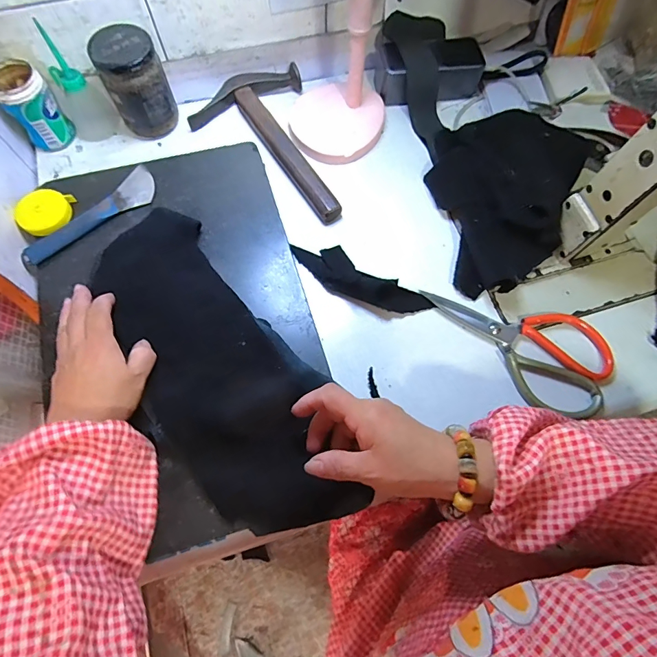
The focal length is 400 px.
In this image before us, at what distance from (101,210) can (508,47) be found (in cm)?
60.4

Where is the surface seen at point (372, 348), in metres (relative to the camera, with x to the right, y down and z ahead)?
(0.045, 0.020, 0.411)

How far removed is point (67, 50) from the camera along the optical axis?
0.442 meters

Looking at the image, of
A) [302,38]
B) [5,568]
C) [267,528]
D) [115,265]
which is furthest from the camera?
[302,38]

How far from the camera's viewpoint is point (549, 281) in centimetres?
43.9

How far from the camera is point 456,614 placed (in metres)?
0.303

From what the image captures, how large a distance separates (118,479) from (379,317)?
0.275 metres

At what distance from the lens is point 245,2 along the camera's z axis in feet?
1.471

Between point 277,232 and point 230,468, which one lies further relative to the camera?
point 277,232

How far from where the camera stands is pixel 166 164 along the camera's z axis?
450mm

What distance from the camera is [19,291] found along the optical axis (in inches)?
14.99

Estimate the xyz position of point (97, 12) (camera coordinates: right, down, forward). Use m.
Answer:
(-0.242, -0.333, 0.417)

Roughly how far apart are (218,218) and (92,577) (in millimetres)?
329

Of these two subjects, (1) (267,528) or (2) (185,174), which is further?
(2) (185,174)

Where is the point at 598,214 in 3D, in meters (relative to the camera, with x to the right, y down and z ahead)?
(0.265, -0.112, 0.390)

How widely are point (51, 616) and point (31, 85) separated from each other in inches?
19.29

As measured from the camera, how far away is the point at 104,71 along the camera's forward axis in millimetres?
410

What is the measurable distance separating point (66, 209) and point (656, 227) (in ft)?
2.220

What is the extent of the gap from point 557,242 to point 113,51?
50.4cm

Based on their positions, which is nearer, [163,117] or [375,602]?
[375,602]

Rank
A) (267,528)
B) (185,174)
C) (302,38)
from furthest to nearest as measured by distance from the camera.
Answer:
(302,38) → (185,174) → (267,528)

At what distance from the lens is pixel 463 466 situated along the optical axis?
0.266 m

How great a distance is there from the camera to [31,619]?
213 mm
